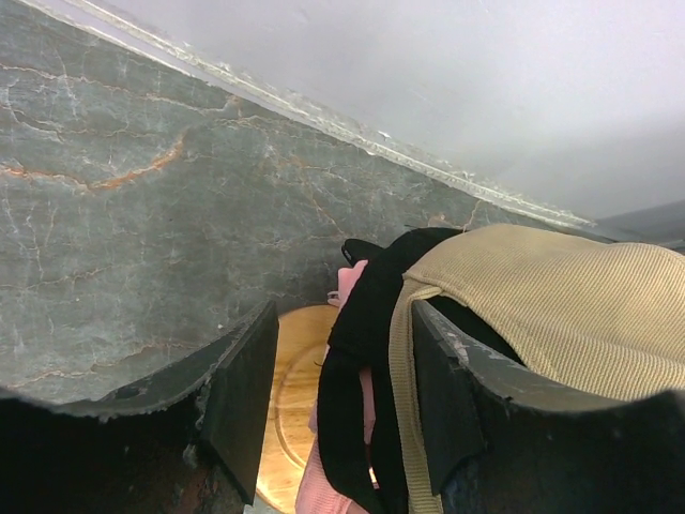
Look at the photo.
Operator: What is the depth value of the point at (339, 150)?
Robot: 401 millimetres
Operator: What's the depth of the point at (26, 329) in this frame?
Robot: 244 millimetres
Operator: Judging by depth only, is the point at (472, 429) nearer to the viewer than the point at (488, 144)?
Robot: yes
